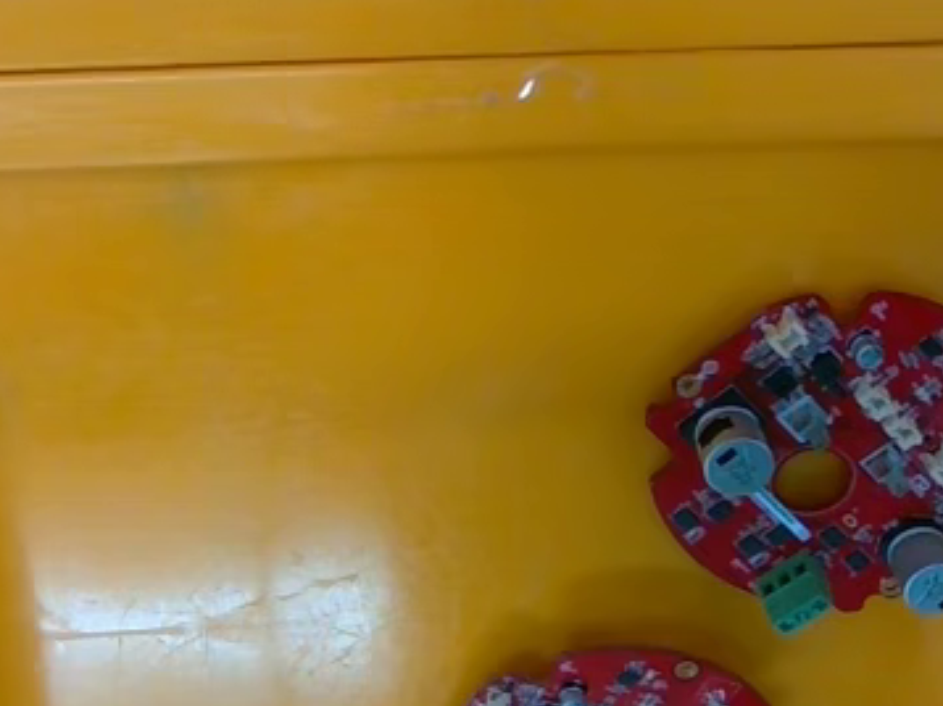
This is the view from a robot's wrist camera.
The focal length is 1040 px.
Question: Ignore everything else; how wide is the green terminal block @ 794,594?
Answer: 1.8 cm

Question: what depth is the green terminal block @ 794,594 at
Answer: 26.2 cm

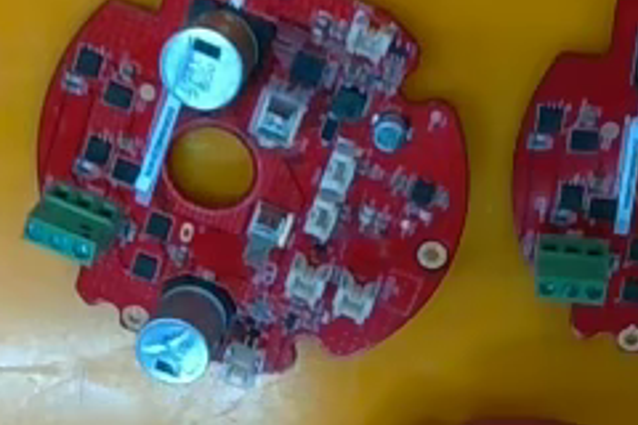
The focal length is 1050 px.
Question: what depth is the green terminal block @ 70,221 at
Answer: 21.6 cm

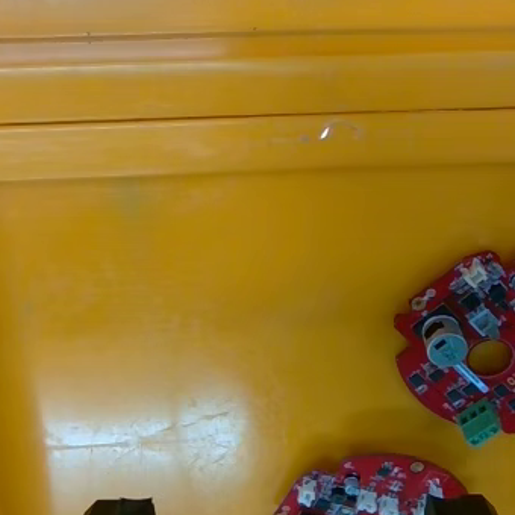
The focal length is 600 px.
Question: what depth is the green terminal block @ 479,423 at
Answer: 26.2 cm

